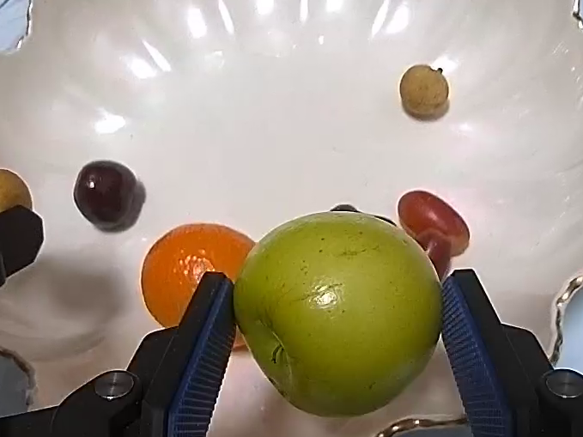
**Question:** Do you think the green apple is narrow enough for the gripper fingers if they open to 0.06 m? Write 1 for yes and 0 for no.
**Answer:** 1

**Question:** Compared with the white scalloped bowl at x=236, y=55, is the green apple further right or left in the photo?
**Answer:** right

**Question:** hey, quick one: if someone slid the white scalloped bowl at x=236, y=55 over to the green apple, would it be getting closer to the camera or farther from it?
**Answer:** closer

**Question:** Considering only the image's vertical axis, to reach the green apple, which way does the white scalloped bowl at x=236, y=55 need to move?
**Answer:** down

